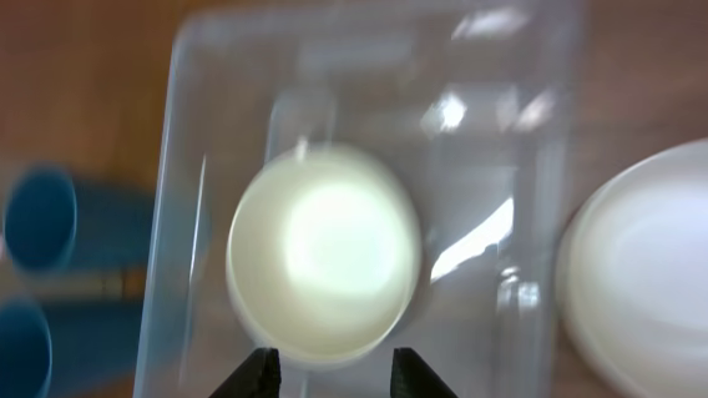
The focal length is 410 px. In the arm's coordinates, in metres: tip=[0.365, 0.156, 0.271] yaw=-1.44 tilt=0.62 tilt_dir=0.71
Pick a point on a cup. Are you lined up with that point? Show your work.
Cup: pixel (59, 348)
Where the gripper would land if lowered vertically: (445, 287)
Offset right in the image ~ -0.281 m
Offset up in the image ~ -0.049 m
Image right, in the arm's axes = (cos(yaw), sin(yaw)) = (cos(-1.44), sin(-1.44)) = (0.130, -0.991)
Image up, in the arm's axes = (-sin(yaw), cos(yaw)) = (0.991, 0.130)
Move = offset right * image right + offset up * image up = -0.281 * (0.130, -0.991) + (-0.049) * (0.991, 0.130) = (-0.085, 0.272) m
New position = tip + move = (0.365, 0.156) + (-0.085, 0.272) = (0.280, 0.428) m
Length of the move = sqrt((-0.085)**2 + 0.272**2) = 0.285 m
Lined up (within 0.02 m)? 0.285 >= 0.02, so no
